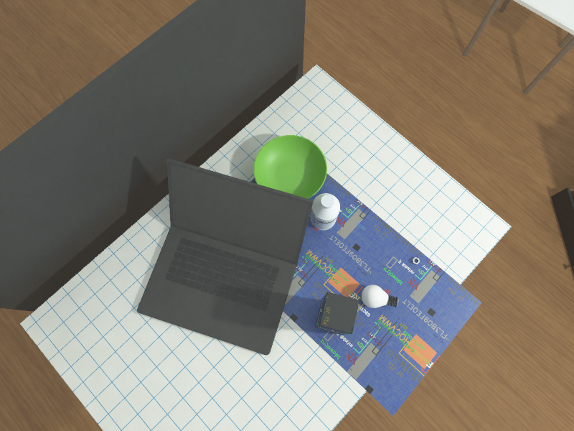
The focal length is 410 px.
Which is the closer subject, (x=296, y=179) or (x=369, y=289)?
(x=369, y=289)

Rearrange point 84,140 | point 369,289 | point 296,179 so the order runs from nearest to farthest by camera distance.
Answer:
point 84,140 < point 369,289 < point 296,179

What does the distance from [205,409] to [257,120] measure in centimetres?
75.3

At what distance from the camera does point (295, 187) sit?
1100 millimetres

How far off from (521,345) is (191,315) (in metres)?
1.570

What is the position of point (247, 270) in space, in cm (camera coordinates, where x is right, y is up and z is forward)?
(-9.8, -13.7, 102.9)

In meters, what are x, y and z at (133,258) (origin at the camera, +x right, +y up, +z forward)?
(-0.392, -0.109, 1.054)

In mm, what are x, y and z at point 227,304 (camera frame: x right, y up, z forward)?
(-145, -218, 1006)

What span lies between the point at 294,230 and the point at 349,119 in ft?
1.308

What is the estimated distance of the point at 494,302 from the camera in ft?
6.218

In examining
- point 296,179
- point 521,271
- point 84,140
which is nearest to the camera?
point 84,140

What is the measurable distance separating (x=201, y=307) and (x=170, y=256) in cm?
15.3

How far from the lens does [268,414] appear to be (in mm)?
946

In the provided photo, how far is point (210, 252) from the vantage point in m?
1.042

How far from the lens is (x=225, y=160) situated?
1130 millimetres

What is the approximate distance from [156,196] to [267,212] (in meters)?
0.428

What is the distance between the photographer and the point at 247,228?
0.994 metres

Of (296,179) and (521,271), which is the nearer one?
(296,179)

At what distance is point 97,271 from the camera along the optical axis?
104.5 cm

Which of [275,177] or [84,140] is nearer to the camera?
[84,140]

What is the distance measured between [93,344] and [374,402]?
1.255 metres

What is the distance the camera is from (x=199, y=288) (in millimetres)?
1017

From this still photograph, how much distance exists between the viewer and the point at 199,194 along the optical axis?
0.965 m
